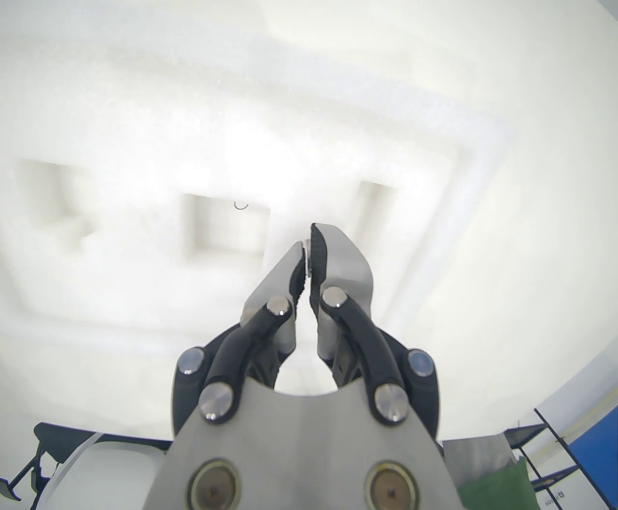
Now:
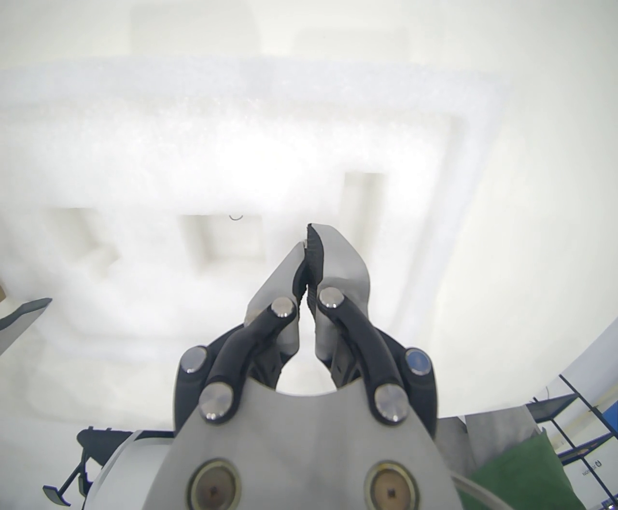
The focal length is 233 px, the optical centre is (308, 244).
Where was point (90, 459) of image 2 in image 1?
[45, 453]
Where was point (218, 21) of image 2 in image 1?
out of view
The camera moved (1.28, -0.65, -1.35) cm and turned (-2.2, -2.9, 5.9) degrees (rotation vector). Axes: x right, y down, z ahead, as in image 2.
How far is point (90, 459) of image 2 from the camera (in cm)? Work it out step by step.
In image 1: (45, 453)
Lens distortion: too large to triangulate
Depth by eye ≈ 104.3 cm
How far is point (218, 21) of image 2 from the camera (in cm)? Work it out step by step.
In image 1: out of view, so can't triangulate
Depth by eye ≈ 11.3 cm
